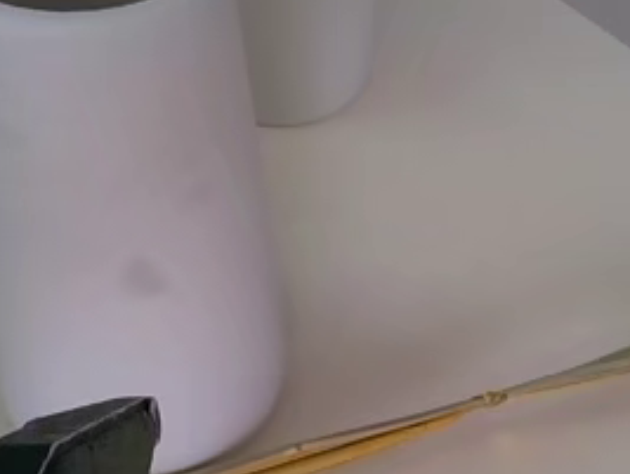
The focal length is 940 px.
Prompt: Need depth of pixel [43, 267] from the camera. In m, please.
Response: 0.202

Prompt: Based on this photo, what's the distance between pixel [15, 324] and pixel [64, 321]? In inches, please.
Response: 0.8

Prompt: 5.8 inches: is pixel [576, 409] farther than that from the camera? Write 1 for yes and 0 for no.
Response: 1

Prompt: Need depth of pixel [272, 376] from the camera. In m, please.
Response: 0.253

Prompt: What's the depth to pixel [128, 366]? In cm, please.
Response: 21.3

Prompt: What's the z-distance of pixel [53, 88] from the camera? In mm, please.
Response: 176

